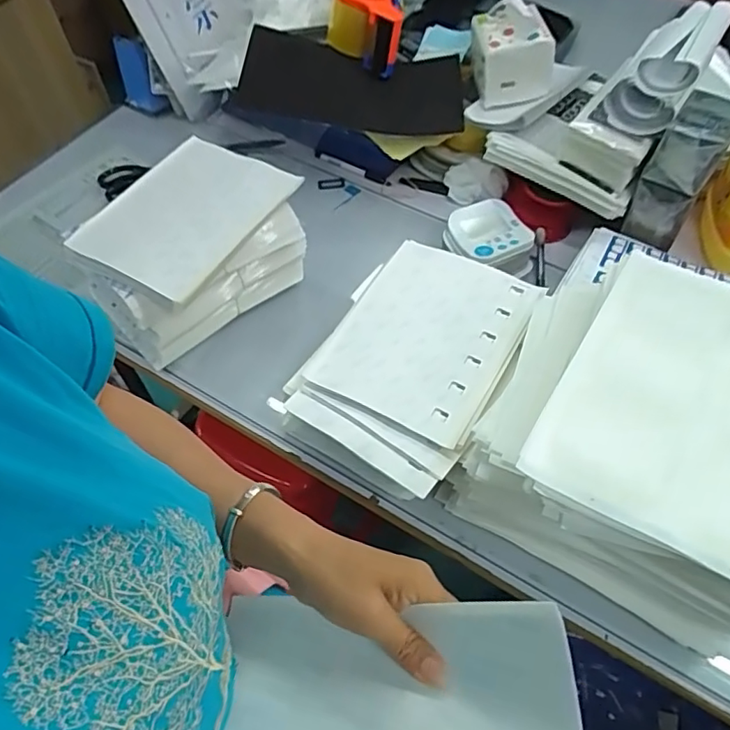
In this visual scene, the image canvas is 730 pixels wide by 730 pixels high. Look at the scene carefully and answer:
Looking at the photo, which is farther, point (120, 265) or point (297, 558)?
point (120, 265)

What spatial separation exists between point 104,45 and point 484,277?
1.870 m

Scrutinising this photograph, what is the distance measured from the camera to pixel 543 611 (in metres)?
0.272

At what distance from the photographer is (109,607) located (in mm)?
223

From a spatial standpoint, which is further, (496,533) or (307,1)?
(307,1)

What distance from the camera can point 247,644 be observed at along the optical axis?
1.129 feet

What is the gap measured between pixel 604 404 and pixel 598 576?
181mm

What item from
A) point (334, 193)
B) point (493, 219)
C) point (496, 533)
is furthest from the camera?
point (334, 193)

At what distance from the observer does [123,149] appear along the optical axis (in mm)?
912

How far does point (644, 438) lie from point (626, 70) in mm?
459

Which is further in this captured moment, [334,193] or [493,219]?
[334,193]

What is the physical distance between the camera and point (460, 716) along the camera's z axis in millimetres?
283

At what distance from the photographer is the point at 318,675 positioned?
314 millimetres

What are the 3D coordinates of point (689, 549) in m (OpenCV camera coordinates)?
(0.225, 0.130, 0.379)

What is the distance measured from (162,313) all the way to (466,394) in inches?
13.68

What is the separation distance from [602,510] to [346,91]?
724 mm

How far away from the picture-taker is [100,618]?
21.8 cm

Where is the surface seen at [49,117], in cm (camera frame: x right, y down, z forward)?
(-70.8, -53.2, 135.4)

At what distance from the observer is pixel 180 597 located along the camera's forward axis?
25.2cm

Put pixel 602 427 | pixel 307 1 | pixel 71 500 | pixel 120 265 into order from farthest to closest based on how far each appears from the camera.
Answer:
pixel 307 1
pixel 120 265
pixel 602 427
pixel 71 500

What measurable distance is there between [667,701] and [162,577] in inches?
28.14

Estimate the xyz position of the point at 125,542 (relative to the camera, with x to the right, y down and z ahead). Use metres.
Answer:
(-0.108, 0.081, 0.238)

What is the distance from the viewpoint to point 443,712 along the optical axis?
28.7cm
